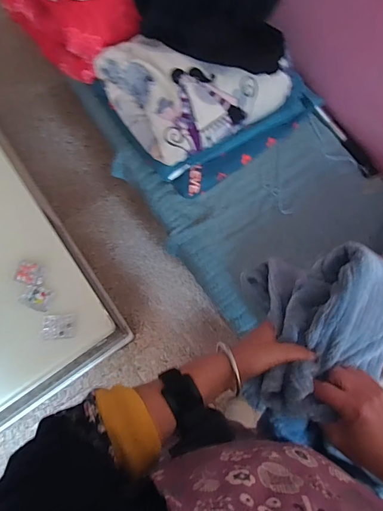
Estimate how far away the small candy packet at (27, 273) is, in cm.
88.2
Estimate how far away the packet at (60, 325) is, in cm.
85.4
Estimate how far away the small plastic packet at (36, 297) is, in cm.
87.2
